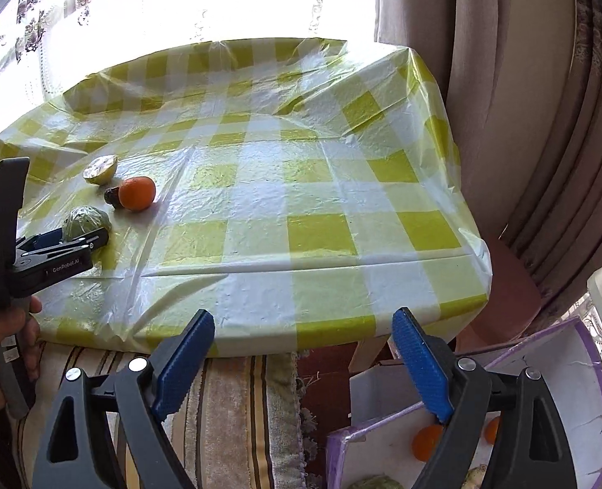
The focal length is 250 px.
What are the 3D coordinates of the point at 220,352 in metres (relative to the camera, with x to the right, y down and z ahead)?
(-0.059, 0.078, 0.166)

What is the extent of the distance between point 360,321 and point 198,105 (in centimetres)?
54.4

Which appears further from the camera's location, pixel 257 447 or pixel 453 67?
pixel 453 67

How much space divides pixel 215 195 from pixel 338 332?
0.629 ft

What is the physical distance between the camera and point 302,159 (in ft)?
1.052

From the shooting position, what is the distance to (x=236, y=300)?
0.593ft

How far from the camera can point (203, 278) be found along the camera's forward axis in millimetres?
193

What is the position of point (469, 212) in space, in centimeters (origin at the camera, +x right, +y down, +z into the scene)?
(18.6, -3.6, 23.7)

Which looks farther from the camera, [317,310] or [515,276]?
[515,276]

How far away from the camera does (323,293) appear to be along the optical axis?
18.6 cm

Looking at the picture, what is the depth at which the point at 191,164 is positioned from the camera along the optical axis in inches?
12.44

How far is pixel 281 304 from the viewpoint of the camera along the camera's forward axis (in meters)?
0.179

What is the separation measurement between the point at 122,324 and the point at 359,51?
0.553 m

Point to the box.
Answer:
[551, 384]

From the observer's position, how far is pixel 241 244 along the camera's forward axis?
21.8 centimetres

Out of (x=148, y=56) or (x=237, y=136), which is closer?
(x=237, y=136)

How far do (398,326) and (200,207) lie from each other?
22.3cm

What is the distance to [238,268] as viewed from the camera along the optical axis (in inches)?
7.88
